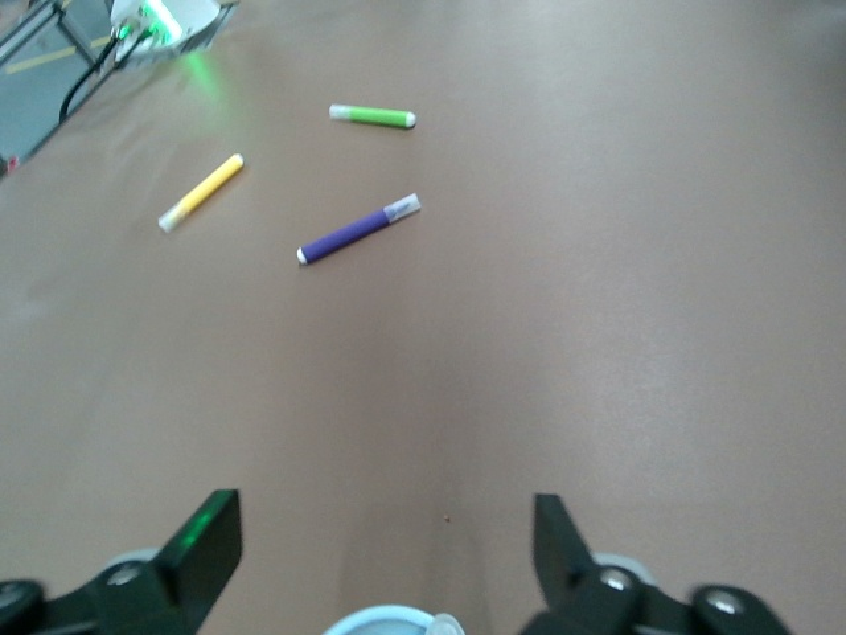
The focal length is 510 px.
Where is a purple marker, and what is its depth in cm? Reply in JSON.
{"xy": [406, 205], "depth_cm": 50.9}
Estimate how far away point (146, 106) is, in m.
0.86
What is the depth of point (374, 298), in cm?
45.7
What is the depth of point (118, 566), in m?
0.11
